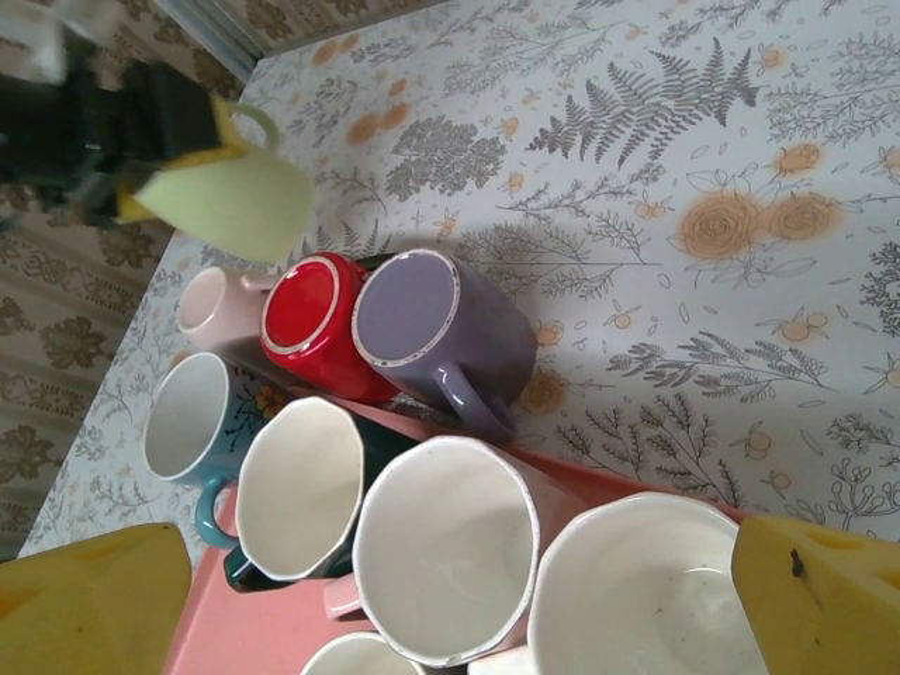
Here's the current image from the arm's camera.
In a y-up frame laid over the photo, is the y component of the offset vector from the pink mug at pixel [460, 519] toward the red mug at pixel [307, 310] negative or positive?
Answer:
Positive.
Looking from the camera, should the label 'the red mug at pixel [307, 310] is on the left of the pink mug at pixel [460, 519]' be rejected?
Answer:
No.
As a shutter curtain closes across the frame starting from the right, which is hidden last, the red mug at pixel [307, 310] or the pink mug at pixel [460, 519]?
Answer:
The red mug.
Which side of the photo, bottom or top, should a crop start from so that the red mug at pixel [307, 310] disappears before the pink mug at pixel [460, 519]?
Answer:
Top.
